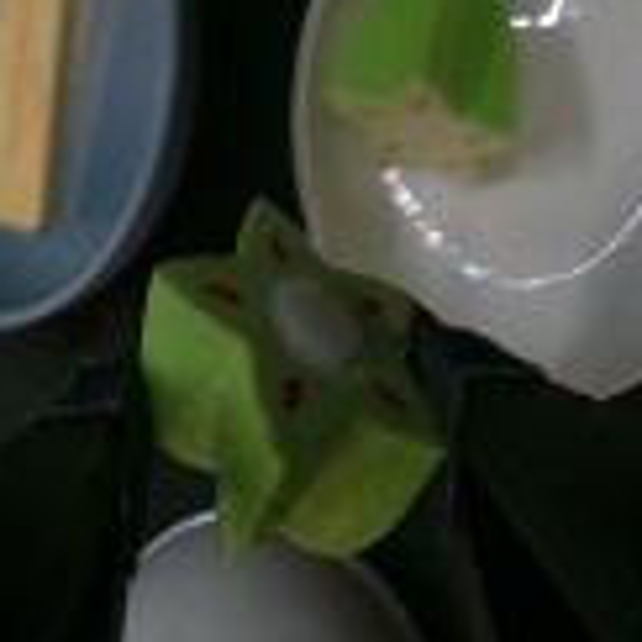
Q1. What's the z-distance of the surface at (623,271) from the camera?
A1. 22.9 cm.

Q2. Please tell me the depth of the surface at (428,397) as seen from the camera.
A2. 13.3 cm.

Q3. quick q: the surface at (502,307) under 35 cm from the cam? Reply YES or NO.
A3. YES.

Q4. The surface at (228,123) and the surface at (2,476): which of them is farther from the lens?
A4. The surface at (228,123).

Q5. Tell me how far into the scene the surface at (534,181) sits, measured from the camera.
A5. 23.7 cm.

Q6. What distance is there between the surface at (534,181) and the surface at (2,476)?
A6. 17.8 cm.

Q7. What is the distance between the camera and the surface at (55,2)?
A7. 24.3 cm.

